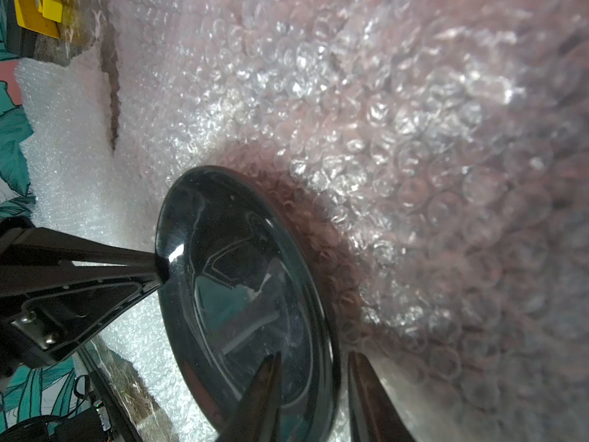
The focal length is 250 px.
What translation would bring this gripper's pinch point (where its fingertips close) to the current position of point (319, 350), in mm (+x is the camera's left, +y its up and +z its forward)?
(-3, 7, 0)

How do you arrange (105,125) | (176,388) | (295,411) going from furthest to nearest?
(105,125)
(176,388)
(295,411)

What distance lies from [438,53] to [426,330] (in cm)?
8.4

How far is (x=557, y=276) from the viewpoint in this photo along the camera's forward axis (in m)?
0.06

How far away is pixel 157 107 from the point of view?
18.8 centimetres

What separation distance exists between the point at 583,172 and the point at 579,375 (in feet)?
0.16

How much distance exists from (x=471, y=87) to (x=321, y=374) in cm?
10.3

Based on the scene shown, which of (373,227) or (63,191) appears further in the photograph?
(63,191)

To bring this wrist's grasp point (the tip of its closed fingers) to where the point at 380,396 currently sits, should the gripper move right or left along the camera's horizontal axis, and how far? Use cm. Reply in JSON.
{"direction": "right", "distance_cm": 1.8}

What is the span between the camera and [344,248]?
0.10 meters

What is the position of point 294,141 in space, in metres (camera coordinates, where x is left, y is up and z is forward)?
(-0.001, 0.033, 0.112)

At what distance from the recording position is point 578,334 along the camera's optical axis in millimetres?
59

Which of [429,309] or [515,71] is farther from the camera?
[429,309]

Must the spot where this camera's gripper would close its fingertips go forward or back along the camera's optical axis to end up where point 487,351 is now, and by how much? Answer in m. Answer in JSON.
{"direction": "back", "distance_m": 0.021}

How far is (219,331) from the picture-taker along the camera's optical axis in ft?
0.49

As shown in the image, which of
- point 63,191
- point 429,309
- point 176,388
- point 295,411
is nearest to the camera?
point 429,309

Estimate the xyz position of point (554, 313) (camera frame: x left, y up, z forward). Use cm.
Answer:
(-7.1, -2.3, 6.2)

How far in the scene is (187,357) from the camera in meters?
0.17

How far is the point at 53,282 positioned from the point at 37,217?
1.789 feet

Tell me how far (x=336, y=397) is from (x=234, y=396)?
0.08 metres

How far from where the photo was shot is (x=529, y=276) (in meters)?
0.07

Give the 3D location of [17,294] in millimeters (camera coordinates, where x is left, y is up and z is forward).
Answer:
(144, -36, 139)

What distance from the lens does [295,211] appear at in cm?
11.6

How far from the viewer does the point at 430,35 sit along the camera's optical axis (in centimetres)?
7.3

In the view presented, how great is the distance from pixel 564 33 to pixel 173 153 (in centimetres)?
19.5

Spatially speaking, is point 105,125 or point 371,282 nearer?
point 371,282

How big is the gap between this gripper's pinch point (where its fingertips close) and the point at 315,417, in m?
0.03
